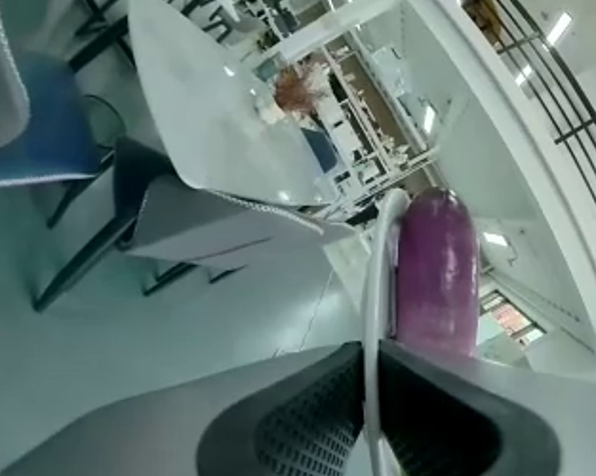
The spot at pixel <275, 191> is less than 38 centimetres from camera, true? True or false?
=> False.
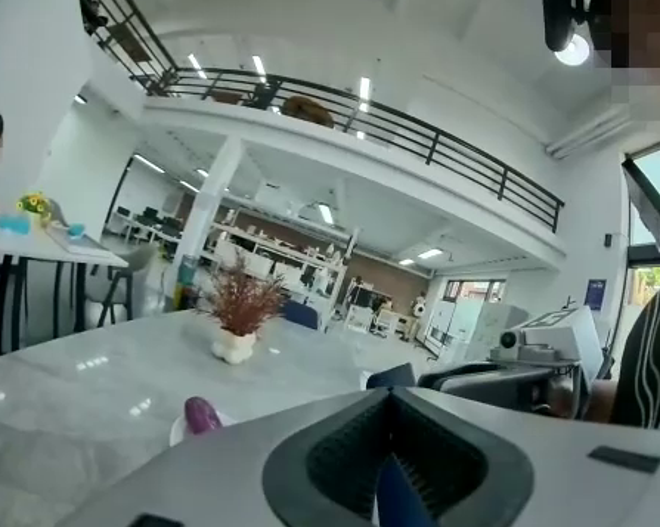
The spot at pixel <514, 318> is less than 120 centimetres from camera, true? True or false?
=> False.
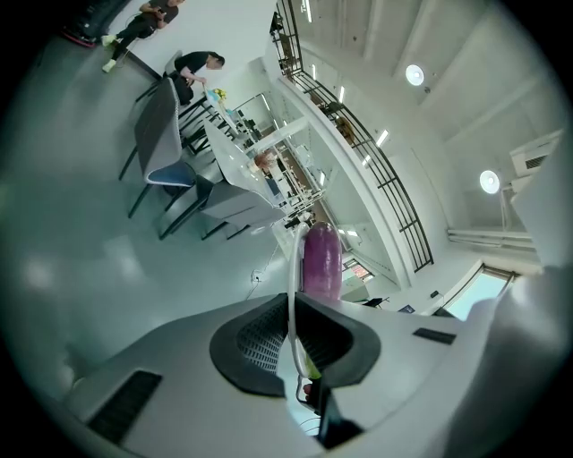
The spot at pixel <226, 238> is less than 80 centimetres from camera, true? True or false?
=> False.
